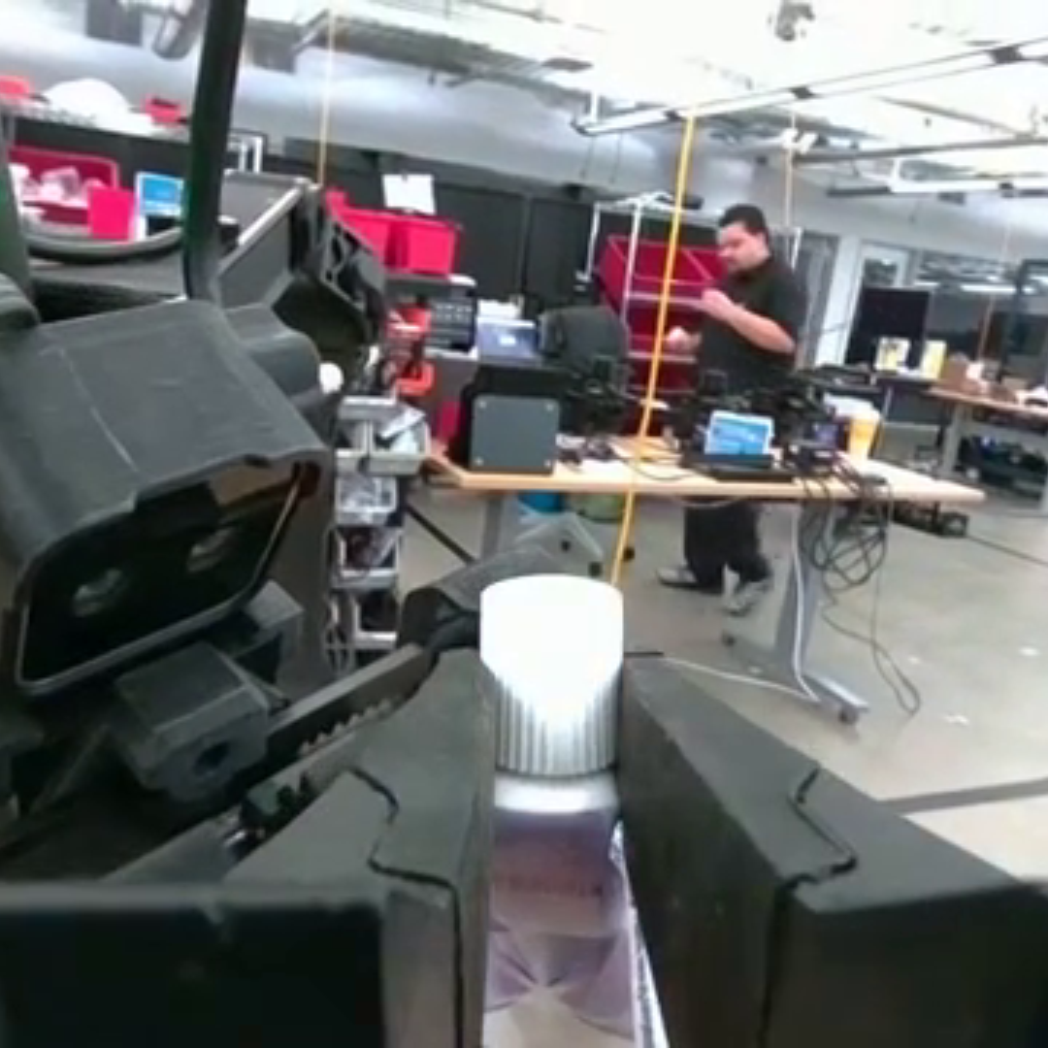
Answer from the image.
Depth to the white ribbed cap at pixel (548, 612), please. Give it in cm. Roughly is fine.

10 cm

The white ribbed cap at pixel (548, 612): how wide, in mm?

14 mm

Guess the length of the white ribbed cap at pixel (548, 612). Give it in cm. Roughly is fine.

2 cm

